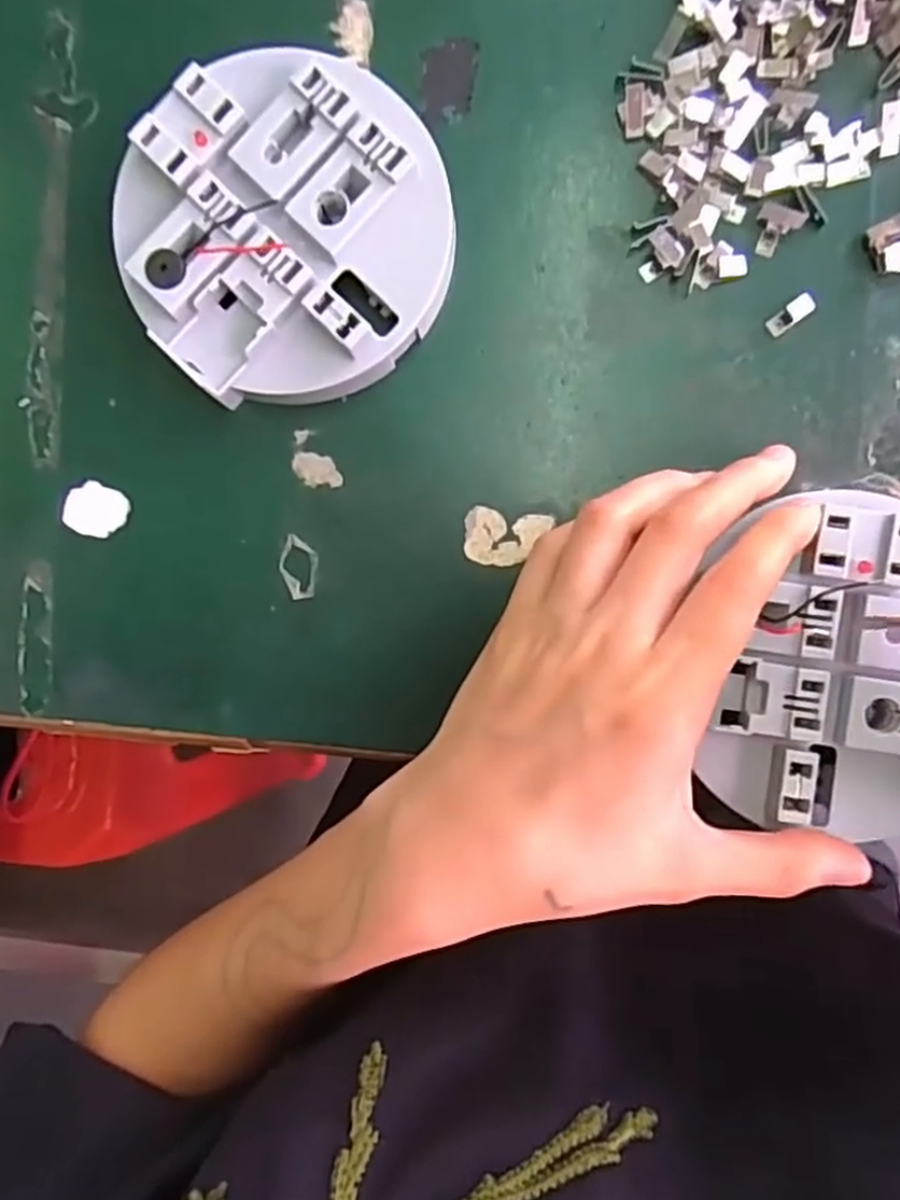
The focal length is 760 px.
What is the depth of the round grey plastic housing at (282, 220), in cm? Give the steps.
Edges: (284, 46), (284, 405)
Physical span ≈ 11.2 cm
Apparent span = 405 − 46 = 359 px
Distance = focal length × physical span ÷ apparent span = 760 × 11.2 ÷ 359 = 23.7 cm
